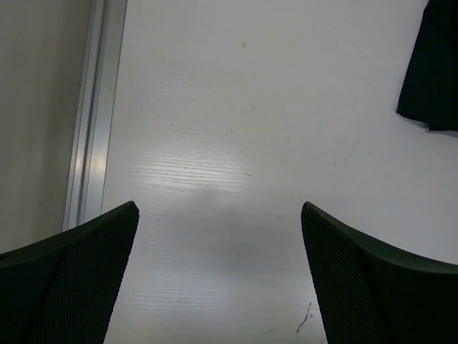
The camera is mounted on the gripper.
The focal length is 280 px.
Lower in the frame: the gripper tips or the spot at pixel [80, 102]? the gripper tips
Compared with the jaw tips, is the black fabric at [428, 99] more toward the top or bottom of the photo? top
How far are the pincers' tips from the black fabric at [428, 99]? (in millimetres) 370 millimetres
